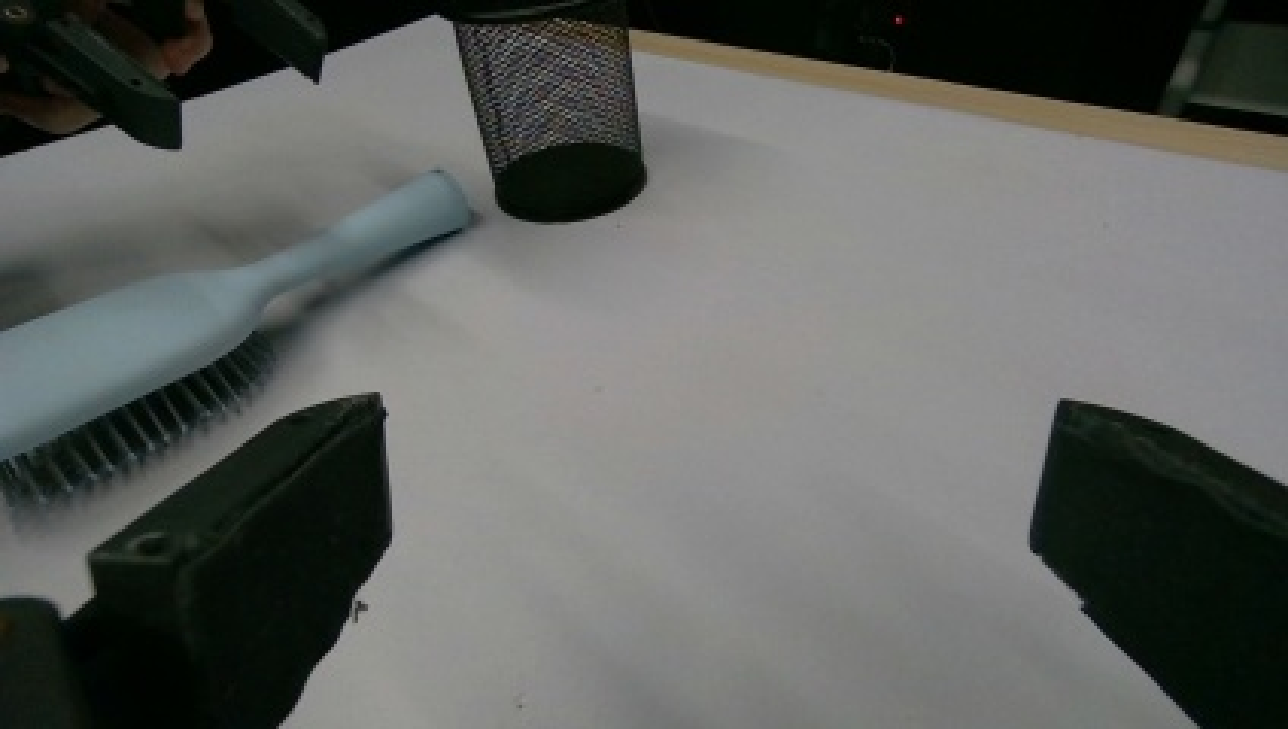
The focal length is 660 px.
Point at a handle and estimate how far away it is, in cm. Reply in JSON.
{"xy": [417, 214], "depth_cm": 31.4}
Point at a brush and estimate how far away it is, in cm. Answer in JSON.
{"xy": [132, 366], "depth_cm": 22.7}
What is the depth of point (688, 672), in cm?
16.2
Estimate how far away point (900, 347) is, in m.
0.238
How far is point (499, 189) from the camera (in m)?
0.337
